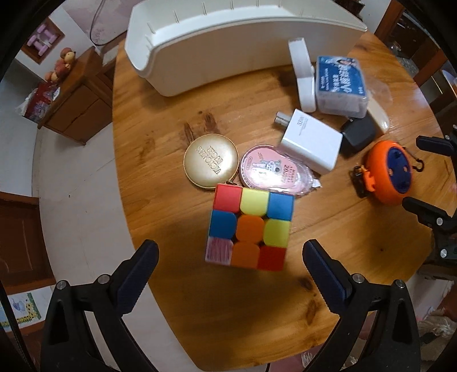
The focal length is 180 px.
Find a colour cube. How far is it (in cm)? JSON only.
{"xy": [250, 224], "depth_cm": 11.2}
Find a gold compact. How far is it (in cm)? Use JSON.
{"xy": [211, 158], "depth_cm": 15.7}
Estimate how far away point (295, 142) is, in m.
0.143
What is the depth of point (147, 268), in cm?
8.8
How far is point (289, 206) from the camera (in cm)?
11.1
